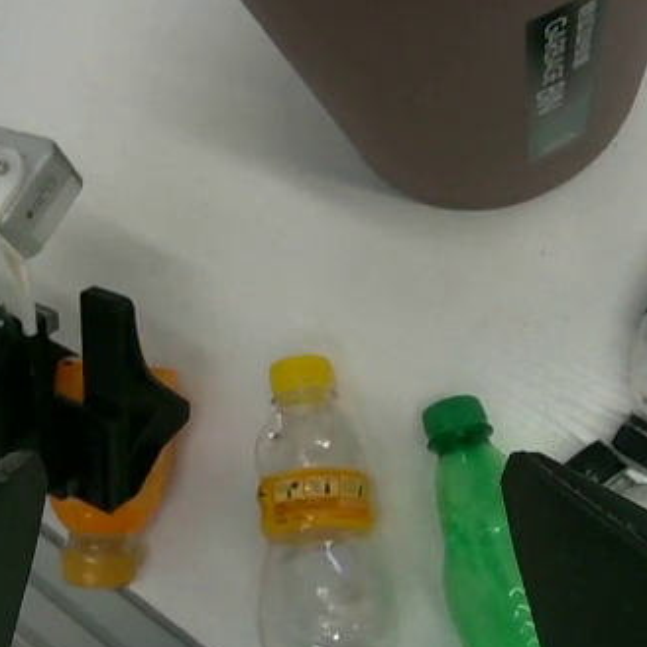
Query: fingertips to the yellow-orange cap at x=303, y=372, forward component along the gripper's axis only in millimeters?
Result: 167
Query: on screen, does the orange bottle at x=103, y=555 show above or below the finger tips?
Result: below
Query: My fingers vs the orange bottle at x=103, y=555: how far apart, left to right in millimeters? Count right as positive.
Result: -87
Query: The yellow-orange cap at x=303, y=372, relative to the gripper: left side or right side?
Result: right
